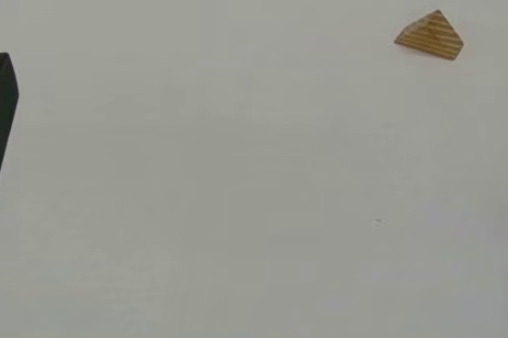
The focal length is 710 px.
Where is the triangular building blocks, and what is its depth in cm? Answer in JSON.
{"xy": [431, 36], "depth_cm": 54.6}
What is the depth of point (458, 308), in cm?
36.7
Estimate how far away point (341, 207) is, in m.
0.422
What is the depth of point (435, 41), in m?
0.542
